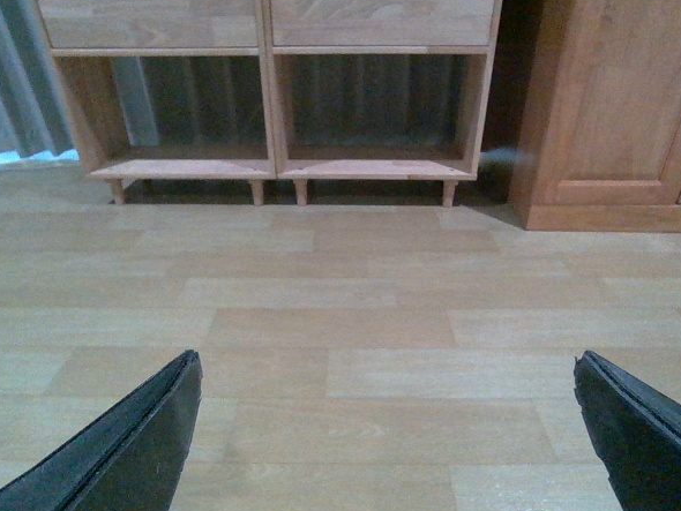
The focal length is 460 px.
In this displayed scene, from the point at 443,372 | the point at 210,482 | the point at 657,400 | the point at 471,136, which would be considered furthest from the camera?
the point at 471,136

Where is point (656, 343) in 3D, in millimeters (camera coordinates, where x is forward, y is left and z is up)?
(884, -622, -173)

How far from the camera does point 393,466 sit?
25.99 inches

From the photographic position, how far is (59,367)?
836 millimetres

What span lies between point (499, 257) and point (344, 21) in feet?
2.358

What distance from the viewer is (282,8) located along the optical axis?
1.165m

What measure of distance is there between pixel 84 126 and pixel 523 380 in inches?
54.41

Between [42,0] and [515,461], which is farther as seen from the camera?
[42,0]

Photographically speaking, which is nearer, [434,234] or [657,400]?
[657,400]

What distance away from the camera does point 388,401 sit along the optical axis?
2.509 ft

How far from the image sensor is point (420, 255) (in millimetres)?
1163

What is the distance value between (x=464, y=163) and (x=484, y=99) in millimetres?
223

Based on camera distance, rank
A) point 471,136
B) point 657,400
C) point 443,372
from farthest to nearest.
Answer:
point 471,136
point 443,372
point 657,400

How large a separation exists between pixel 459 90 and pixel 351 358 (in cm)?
101.2

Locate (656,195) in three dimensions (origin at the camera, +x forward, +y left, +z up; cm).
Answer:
(125.7, -87.8, 16.7)

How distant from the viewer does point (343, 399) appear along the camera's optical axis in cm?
77.1

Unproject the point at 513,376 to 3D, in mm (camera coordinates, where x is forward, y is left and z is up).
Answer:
(808, -308, -217)

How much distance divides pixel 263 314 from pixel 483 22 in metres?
0.908

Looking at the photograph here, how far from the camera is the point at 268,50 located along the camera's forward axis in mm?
1217

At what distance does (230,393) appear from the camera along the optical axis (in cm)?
78.4

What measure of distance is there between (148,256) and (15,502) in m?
1.200

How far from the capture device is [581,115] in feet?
3.768

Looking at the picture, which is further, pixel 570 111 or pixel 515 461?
pixel 570 111
